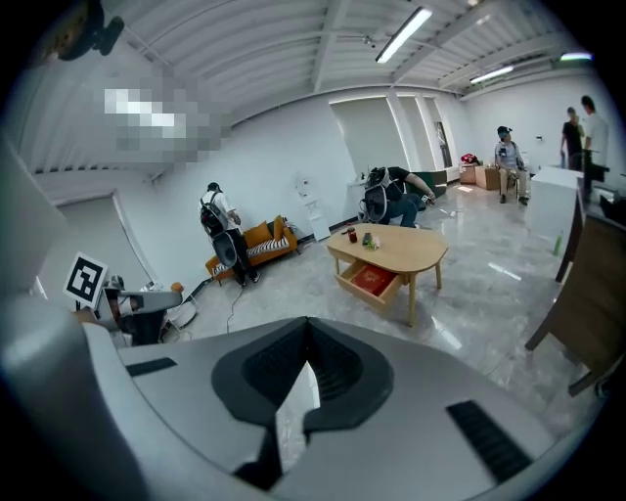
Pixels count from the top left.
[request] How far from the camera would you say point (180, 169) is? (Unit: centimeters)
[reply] From where the picture was taken, point (180, 169) is about 227.6 centimeters away.
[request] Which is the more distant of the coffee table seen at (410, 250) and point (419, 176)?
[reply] In this photo, of the coffee table seen at (410, 250) and point (419, 176), the more distant one is point (419, 176).
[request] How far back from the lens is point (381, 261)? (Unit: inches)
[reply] In this image, the depth of point (381, 261) is roughly 31.8 inches.
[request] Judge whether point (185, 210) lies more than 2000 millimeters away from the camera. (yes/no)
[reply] yes
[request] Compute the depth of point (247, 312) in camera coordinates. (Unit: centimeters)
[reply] Point (247, 312) appears at a camera distance of 158.4 centimeters.
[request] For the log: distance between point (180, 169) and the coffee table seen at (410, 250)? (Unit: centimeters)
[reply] Going straight from point (180, 169) to the coffee table seen at (410, 250) covers 397.5 centimeters.
